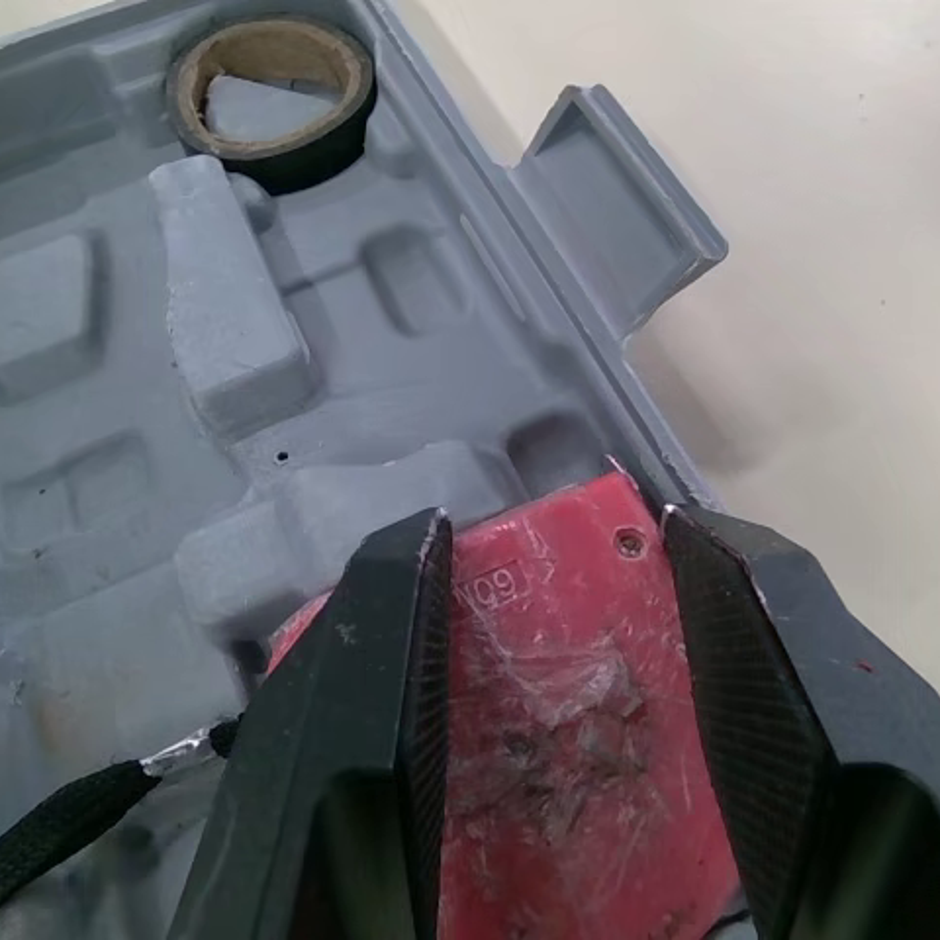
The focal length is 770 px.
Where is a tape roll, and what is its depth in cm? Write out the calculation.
Location: (271, 49)
Opposite edges: (167, 104), (373, 104)
Span in the image = 373 − 167 = 206 px
True span ≈ 4.2 cm
Distance from the camera = focal length × true span ÷ span in the image = 770 × 4.2 ÷ 206 = 15.7 cm
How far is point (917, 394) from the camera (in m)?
0.126
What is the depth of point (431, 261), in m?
0.134
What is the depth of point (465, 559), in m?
0.101
